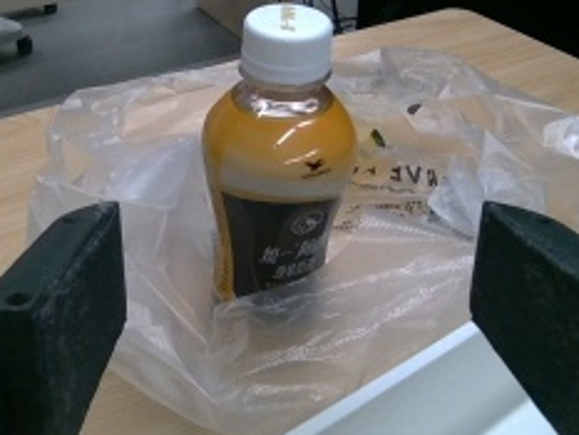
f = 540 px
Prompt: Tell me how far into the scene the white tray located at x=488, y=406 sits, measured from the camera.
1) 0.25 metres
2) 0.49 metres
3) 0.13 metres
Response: 1

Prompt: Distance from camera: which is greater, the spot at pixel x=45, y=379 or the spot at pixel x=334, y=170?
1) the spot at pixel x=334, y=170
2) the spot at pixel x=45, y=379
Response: 1

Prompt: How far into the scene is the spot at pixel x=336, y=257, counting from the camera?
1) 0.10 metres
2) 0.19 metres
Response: 2

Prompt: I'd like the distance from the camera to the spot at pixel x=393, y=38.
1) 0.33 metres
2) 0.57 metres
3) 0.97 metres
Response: 2

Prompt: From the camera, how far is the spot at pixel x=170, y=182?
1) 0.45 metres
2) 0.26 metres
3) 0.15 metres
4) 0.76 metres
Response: 2

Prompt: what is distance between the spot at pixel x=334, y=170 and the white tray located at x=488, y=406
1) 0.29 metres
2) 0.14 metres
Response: 2

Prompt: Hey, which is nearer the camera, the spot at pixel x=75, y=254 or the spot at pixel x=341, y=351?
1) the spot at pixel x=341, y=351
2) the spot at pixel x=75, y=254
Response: 2

